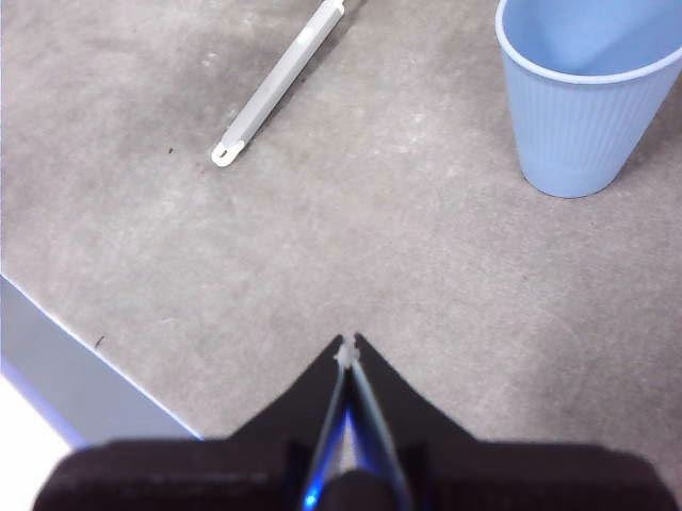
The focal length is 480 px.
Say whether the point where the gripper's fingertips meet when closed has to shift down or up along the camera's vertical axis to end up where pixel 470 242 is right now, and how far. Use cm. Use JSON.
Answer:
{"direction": "up", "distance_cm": 3.3}

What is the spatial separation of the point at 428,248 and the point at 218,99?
23.0 centimetres

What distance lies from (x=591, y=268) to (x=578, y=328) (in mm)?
35

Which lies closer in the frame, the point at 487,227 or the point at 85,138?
the point at 487,227

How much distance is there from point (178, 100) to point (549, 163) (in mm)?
312

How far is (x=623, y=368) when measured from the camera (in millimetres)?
238

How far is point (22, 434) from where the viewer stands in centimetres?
32.1

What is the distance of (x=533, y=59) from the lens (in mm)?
251

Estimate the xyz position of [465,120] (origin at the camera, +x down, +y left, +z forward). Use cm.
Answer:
(-9.1, -7.9, 32.7)

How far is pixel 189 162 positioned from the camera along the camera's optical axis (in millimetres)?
381

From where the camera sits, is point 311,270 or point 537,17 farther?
point 311,270

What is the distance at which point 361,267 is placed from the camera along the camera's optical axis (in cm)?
30.0

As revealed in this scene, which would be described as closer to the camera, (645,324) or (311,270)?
(645,324)

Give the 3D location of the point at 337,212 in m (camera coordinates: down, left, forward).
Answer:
(-0.028, 0.008, 0.323)

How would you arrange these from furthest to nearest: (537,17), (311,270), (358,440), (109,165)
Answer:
(109,165) → (311,270) → (537,17) → (358,440)

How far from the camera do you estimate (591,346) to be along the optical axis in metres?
0.246

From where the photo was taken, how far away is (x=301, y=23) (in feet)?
1.367

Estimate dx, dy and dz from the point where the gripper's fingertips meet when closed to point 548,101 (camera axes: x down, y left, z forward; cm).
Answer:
(-9.2, -8.6, 7.4)

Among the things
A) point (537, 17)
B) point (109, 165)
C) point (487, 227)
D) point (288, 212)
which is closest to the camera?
point (537, 17)

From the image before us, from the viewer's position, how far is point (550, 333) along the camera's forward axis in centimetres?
25.4

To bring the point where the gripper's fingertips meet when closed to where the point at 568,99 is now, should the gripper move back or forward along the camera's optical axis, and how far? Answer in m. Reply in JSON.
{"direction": "forward", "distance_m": 0.068}

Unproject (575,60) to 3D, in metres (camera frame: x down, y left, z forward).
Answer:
(-0.104, -0.121, 0.258)

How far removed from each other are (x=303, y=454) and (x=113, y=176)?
390 millimetres

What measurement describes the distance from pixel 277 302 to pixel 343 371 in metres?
0.201

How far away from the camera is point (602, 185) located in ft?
0.897

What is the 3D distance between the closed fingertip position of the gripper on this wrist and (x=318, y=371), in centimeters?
2.9

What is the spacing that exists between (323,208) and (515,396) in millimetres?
168
